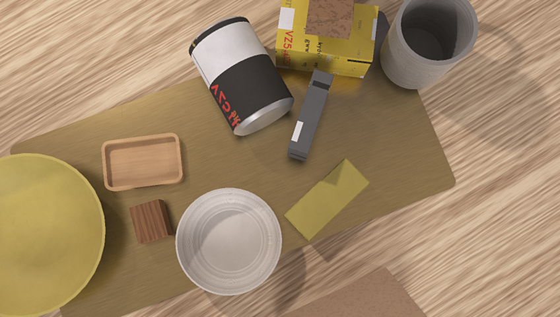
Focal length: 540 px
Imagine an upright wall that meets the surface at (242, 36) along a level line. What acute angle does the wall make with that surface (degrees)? 58 degrees.
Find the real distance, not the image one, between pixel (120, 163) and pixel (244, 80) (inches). 7 in.
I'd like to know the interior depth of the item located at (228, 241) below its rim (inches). 1 in.
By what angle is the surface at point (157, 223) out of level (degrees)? 0 degrees.
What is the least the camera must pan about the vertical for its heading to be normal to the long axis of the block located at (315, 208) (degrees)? 43 degrees.
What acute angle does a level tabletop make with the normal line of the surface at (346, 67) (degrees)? 0 degrees.
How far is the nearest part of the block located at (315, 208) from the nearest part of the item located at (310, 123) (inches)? 1 in.
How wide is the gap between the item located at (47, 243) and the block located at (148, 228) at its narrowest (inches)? 1 in.
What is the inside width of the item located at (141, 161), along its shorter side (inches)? 2 in.
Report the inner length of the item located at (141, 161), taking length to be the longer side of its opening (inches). 3 in.
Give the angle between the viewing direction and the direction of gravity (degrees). 8 degrees.
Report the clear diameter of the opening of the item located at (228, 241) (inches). 4 in.
